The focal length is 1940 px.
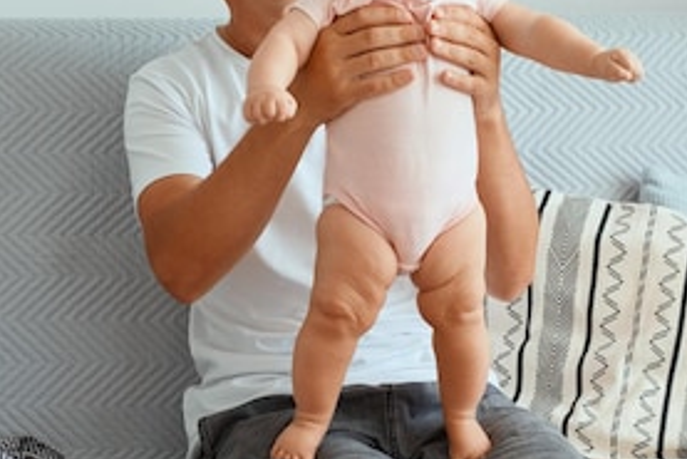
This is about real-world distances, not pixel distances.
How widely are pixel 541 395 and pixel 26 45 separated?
0.73 m

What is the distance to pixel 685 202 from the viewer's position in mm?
2292

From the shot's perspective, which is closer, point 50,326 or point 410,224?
point 410,224

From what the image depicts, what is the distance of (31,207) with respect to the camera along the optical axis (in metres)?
2.24

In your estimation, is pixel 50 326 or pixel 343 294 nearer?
pixel 343 294

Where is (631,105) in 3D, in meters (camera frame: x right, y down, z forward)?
(0.35, -0.15, 2.38)

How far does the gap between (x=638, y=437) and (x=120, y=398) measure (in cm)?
59

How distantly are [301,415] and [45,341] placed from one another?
0.51 meters

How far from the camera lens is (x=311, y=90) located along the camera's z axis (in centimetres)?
175

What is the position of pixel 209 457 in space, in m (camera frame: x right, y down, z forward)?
(-0.13, 0.23, 1.96)

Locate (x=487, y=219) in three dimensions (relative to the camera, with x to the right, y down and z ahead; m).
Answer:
(0.14, -0.01, 1.88)

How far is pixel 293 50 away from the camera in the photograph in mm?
1709

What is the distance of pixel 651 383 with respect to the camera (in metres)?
2.19

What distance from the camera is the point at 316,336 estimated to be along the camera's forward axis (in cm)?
176

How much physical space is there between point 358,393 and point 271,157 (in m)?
0.27

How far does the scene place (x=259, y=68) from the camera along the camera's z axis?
165 cm

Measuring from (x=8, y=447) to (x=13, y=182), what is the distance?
1.04ft

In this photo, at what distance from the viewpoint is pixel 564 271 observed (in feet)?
7.30

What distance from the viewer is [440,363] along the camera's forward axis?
1.81 m

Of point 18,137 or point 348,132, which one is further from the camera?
point 18,137

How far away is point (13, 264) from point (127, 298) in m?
0.14
